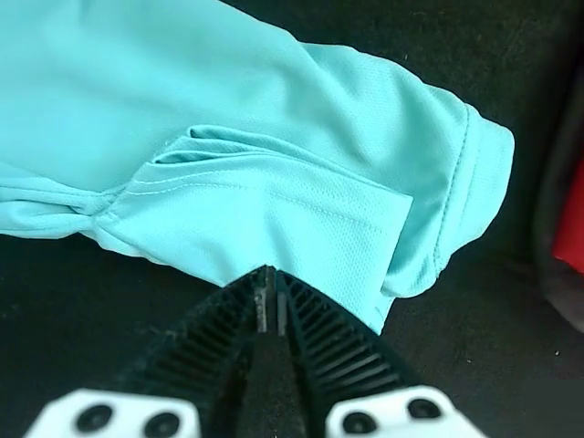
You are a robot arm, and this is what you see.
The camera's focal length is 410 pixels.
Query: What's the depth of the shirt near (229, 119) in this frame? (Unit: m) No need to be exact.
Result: I'd estimate 0.18m.
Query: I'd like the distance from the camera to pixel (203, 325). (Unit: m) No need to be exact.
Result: Looks like 0.10m.
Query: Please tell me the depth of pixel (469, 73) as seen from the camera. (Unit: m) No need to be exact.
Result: About 0.20m from the camera.
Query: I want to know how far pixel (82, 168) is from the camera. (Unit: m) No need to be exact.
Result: Roughly 0.18m.
